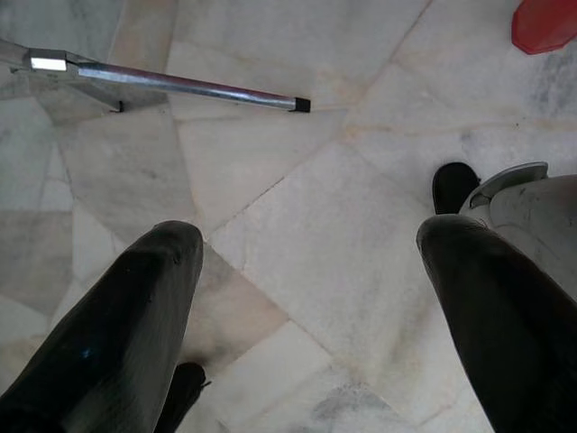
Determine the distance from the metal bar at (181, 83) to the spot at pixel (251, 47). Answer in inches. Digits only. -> 8.8
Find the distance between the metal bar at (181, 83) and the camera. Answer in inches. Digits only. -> 18.8
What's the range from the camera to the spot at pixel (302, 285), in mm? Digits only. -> 681
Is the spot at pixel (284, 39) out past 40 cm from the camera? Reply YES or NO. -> YES
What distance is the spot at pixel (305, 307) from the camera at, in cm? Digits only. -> 68.4
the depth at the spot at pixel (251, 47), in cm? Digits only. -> 64.8
